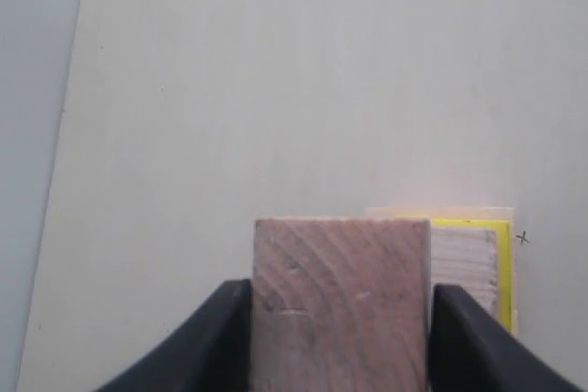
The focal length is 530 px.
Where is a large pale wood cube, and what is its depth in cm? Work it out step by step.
Location: (340, 285)
Endpoints: (253, 307), (425, 311)
Apparent size = √((425 − 253)² + (311 − 307)²) = 172 px
True size ≈ 3.6 cm
Distance = focal length × true size / apparent size = 530 × 3.6 / 172 = 11.1 cm
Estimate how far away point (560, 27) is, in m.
0.369
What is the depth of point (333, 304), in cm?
10.7
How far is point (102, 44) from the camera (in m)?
0.458
